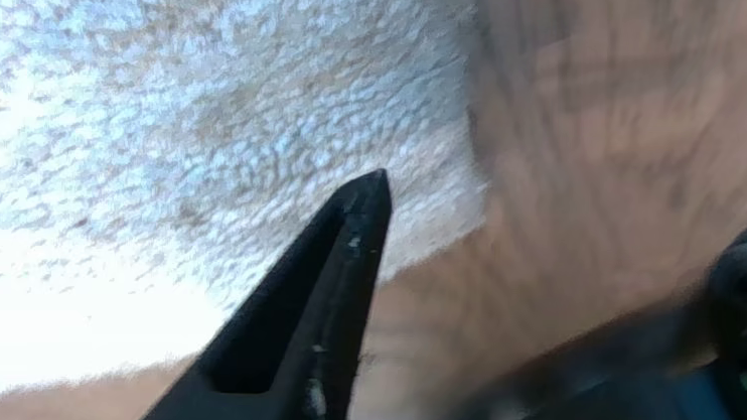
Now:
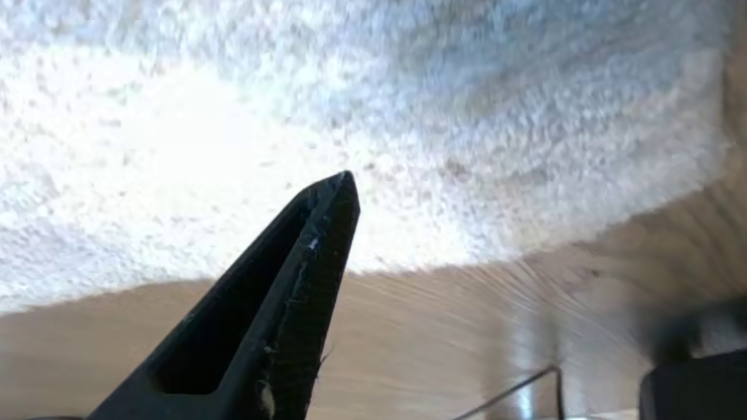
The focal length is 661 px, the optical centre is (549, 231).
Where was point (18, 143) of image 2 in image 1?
out of view
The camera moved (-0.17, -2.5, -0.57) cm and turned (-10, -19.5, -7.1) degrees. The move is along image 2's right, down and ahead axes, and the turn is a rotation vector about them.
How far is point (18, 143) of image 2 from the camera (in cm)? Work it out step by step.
In image 1: out of view, so can't triangulate
Depth: about 18.7 cm
